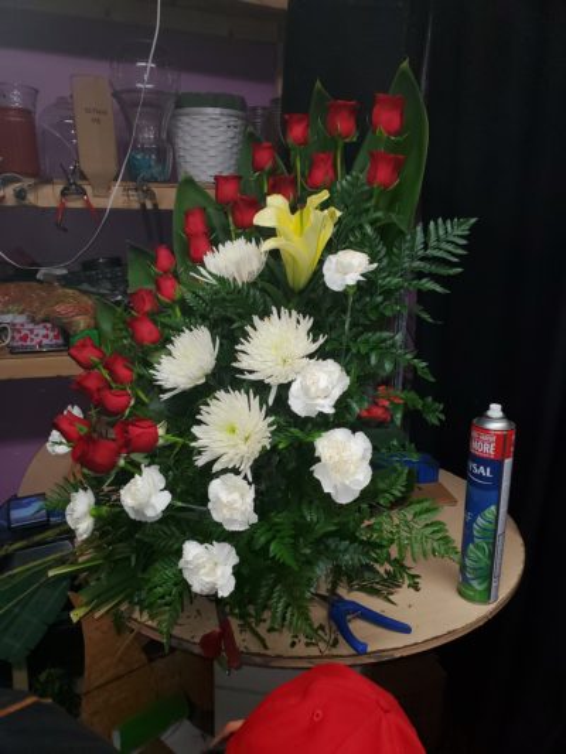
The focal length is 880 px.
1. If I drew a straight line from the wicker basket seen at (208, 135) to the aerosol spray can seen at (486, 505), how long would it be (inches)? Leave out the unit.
40.6
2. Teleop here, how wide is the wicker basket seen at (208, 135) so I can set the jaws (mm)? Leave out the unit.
149
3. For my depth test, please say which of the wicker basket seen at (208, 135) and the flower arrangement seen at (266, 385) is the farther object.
wicker basket
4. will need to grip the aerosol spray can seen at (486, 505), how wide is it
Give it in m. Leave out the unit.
0.053
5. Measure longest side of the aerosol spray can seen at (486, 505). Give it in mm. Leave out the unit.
266
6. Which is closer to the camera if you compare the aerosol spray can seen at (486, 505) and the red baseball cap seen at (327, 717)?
red baseball cap
